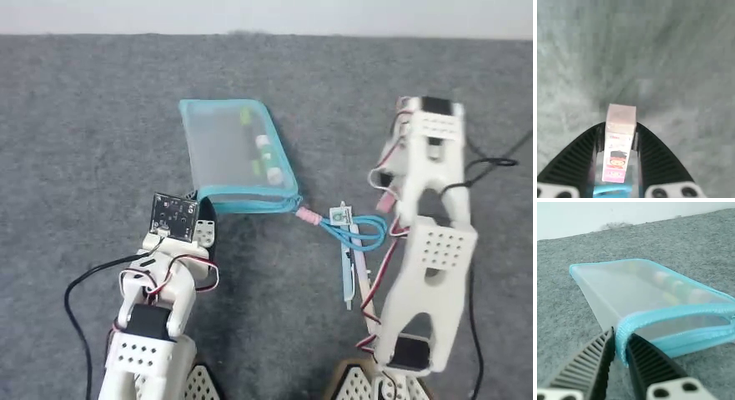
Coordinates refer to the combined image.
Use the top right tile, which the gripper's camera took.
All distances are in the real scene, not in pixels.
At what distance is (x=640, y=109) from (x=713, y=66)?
0.05 meters

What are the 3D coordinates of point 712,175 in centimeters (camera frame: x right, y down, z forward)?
(6.5, 6.5, 16.0)

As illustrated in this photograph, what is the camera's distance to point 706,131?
0.14 metres

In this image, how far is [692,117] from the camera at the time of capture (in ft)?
0.43

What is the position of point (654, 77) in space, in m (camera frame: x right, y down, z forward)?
(0.011, -0.013, 0.114)

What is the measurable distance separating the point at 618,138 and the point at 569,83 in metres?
0.05

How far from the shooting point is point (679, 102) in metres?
0.12

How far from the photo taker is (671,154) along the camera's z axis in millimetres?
98

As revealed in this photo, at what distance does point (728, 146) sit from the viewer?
144mm

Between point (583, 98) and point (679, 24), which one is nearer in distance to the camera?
point (679, 24)

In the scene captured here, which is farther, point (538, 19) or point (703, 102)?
point (703, 102)

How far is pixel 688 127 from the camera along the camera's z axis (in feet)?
0.44

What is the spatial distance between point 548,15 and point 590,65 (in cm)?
3.3

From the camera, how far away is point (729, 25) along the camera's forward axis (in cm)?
9.9

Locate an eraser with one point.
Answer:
[619,142]

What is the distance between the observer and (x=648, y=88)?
11.8 cm

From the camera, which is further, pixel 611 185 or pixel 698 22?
pixel 611 185

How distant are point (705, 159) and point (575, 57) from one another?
4.85 inches
